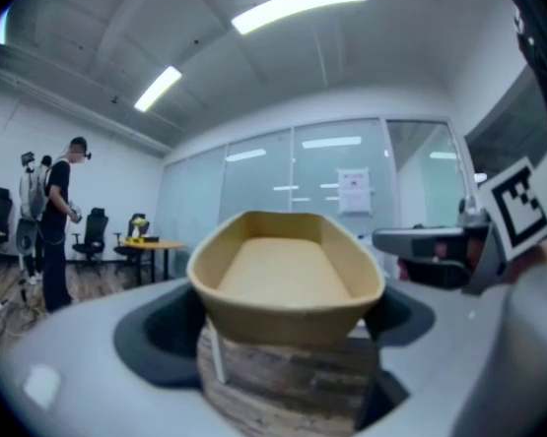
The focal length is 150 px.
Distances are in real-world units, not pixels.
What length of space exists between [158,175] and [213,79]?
2.339 m

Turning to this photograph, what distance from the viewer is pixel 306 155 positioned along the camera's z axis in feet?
5.112

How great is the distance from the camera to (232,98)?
2209mm

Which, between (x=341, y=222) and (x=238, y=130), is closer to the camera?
(x=341, y=222)

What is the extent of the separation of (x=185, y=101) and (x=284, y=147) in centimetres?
251.0

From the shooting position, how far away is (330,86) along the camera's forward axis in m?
1.498

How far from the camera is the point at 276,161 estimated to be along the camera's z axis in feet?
5.603

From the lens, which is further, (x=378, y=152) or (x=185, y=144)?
(x=185, y=144)

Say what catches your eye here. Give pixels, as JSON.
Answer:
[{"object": "container", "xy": [283, 274]}]

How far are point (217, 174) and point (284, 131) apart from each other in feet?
3.753

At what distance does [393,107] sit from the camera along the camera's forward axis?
1.153 m

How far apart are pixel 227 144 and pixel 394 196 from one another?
7.488 feet

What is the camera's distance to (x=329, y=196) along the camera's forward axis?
4.662ft

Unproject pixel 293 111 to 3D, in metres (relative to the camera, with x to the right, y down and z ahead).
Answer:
(0.248, -1.423, 1.683)

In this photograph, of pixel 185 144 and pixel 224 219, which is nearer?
pixel 224 219

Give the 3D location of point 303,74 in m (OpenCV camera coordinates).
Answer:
(0.429, -2.243, 1.686)

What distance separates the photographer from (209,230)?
6.740 ft

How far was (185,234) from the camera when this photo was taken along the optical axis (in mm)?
2287
